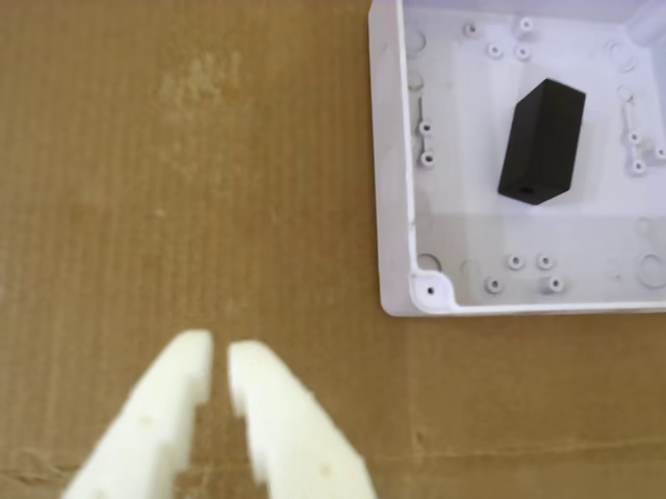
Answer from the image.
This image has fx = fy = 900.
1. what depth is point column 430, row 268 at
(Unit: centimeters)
I'd estimate 23.1 centimeters.
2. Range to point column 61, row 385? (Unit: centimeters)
Estimated at 21.4 centimeters.
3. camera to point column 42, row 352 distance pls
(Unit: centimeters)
21.7 centimeters, roughly.
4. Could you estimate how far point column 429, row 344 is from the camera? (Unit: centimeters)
About 22.2 centimeters from the camera.
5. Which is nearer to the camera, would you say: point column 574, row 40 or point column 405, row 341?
Point column 405, row 341, it seems.
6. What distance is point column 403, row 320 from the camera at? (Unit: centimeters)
Point column 403, row 320 sits about 22.4 centimeters away.
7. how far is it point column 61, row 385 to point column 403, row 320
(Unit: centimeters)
My estimate is 8.5 centimeters.
